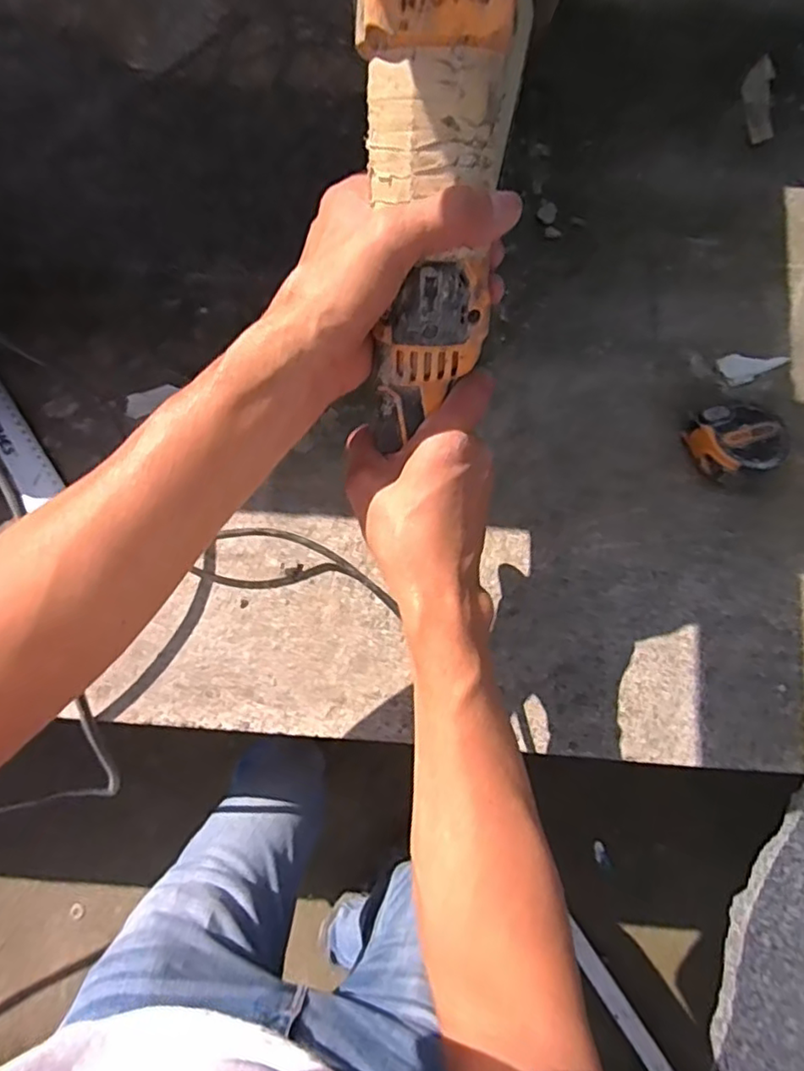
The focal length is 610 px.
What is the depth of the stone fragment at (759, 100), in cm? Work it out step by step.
Edge pixels: (761, 56), (758, 145)
Real span ≈ 9.4 cm
Span in pixels = √((761 − 758)² + (145 − 56)²) = 89 px
Distance from the camera = focal length × real span / span in pixels = 610 × 9.4 / 89 = 64.4 cm
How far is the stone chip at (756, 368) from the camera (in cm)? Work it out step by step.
Edge pixels: (715, 361), (789, 361)
Real span ≈ 6.9 cm
Span in pixels = 789 − 715 = 74 px
Distance from the camera = focal length × real span / span in pixels = 610 × 6.9 / 74 = 56.9 cm
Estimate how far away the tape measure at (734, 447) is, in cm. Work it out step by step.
Edge pixels: (682, 442), (787, 442)
Real span ≈ 9.2 cm
Span in pixels = 787 − 682 = 105 px
Distance from the camera = focal length × real span / span in pixels = 610 × 9.2 / 105 = 53.4 cm
